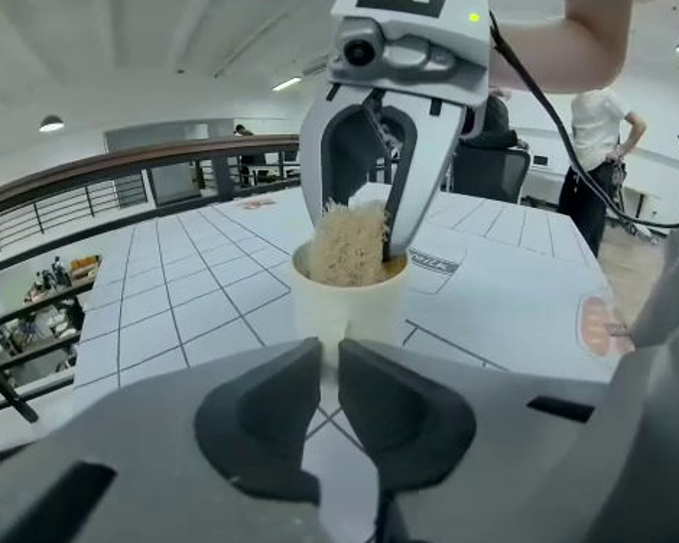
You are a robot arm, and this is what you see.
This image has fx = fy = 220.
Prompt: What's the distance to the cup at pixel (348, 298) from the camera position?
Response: 0.12 m

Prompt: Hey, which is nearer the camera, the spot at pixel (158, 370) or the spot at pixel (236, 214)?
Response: the spot at pixel (158, 370)

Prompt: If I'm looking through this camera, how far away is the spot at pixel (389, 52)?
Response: 0.08 m

